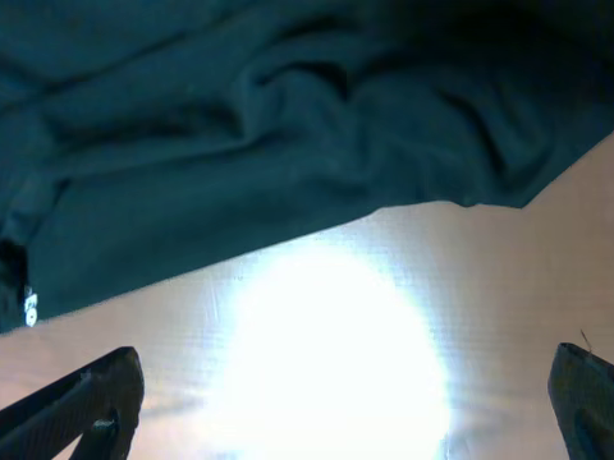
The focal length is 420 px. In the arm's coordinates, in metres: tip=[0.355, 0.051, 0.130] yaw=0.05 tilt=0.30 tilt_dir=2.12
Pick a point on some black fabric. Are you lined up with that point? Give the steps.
Black fabric: pixel (174, 132)
Spot straight below the gripper: (381, 248)
Error right in the picture ~ -0.117 m
Error up in the picture ~ 0.065 m
Picture right, in the arm's axes = (cos(yaw), sin(yaw)) = (cos(0.05), sin(0.05)) = (0.999, 0.050)
Picture up, in the arm's axes = (-sin(yaw), cos(yaw)) = (-0.050, 0.999)
Move = error right * picture right + error up * picture up = -0.117 * (0.999, 0.050) + 0.065 * (-0.050, 0.999) = (-0.120, 0.059) m
New position = tip + move = (0.355, 0.051) + (-0.120, 0.059) = (0.235, 0.110) m
Length of the move = sqrt((-0.120)**2 + 0.059**2) = 0.134 m
Lined up (within 0.02 m)? 0.134 >= 0.02, so no
